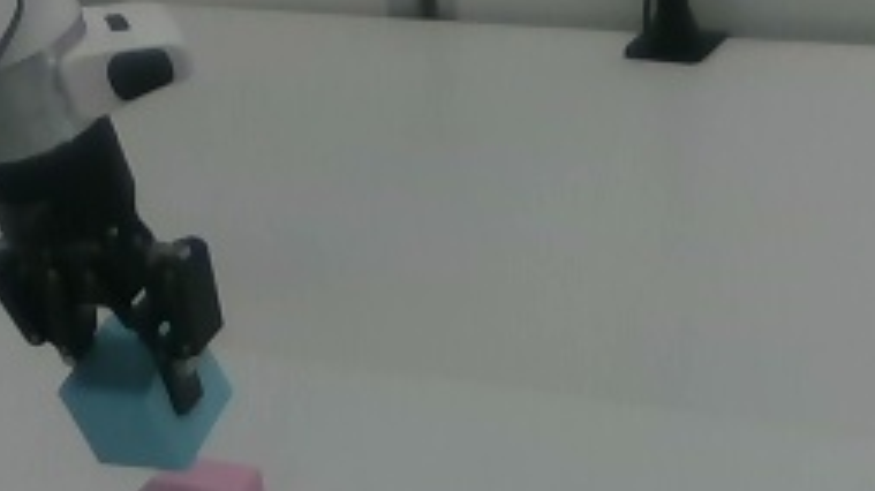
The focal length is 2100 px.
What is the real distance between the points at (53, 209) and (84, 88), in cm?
6.5
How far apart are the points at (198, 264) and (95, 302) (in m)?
0.07
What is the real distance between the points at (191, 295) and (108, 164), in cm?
7.9
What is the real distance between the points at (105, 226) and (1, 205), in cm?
5.3
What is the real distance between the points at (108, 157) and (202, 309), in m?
0.10
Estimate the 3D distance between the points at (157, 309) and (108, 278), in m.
0.03
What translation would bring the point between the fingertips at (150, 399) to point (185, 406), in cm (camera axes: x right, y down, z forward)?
2.2, 0.5, -2.7
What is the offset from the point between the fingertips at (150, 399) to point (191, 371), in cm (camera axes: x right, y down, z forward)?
2.6, -1.4, -3.6
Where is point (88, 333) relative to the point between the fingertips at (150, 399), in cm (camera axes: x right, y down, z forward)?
-3.4, -3.6, -0.6
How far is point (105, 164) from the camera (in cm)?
105.5
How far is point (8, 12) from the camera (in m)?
0.95
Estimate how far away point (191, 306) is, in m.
1.08
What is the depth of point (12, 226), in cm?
106.3
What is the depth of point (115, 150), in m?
1.07
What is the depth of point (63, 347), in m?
1.15
